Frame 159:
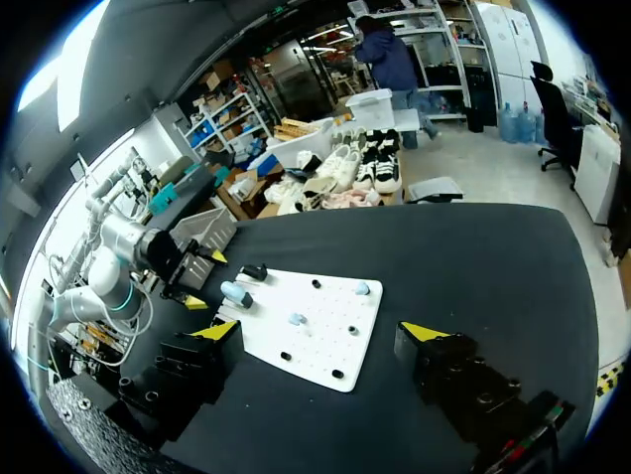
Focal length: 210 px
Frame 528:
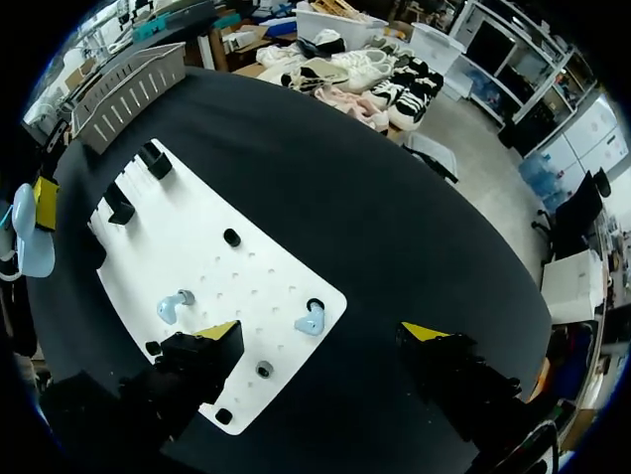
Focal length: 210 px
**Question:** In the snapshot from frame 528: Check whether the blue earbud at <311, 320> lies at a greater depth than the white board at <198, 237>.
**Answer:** No.

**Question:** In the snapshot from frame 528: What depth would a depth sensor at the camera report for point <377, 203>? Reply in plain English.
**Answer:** 18.5 cm, roughly.

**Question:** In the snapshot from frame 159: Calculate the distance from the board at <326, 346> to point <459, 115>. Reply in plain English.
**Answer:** Close to 307.2 cm.

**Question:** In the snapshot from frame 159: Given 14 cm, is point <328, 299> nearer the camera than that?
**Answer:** No.

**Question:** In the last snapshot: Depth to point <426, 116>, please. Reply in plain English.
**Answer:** About 140.7 cm from the camera.

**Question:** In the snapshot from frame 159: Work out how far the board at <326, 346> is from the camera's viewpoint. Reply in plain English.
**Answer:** About 24.6 cm.

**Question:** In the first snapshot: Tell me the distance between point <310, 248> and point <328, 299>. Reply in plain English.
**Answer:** Straight line: 13.1 cm.

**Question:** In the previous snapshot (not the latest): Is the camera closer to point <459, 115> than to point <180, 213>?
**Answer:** No.

